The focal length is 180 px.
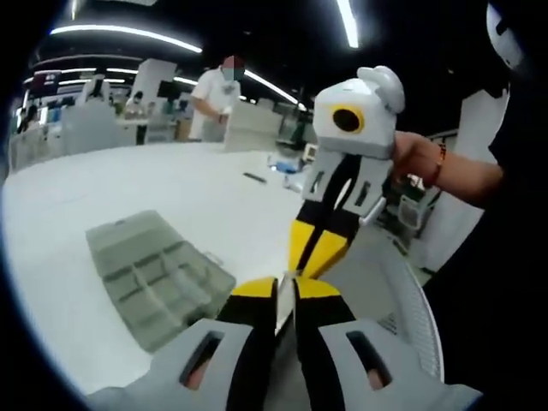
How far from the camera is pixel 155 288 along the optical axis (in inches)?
6.39

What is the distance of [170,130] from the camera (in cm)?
262.7

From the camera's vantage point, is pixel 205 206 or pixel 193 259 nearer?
pixel 193 259

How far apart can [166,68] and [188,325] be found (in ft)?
17.568

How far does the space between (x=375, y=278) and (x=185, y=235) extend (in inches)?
13.81

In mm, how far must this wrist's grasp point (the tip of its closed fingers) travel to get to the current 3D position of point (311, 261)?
27

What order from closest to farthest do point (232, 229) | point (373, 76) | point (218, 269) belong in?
point (373, 76)
point (218, 269)
point (232, 229)

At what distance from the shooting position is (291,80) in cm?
417.3

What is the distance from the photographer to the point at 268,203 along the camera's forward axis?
606mm

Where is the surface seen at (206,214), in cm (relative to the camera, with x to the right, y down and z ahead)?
(-19.2, 3.8, 43.6)

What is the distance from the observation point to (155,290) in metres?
0.160

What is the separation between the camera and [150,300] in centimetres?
17.9

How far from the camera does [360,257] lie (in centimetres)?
23.9

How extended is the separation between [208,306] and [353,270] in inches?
7.77

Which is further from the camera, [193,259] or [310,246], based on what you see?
[193,259]

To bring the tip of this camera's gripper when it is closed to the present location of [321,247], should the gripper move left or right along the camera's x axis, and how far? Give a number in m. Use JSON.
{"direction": "right", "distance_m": 0.033}

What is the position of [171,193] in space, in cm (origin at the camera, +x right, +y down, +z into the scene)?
(-32.9, -1.7, 47.2)

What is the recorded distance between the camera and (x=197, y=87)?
1224 mm

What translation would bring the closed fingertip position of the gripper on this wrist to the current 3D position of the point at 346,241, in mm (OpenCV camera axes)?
(51, -19, 5)

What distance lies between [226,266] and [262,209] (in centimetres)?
27.0

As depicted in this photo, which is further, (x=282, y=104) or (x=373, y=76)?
(x=282, y=104)

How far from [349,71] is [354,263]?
4156mm

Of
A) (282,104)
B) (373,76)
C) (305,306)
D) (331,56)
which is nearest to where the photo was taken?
(305,306)

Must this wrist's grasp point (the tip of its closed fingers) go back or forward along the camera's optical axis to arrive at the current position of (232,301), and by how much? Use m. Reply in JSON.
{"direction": "back", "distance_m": 0.048}

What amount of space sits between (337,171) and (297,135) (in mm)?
2093

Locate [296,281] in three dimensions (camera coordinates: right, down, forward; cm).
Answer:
(0.9, 5.1, 10.6)

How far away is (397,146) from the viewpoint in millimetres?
170
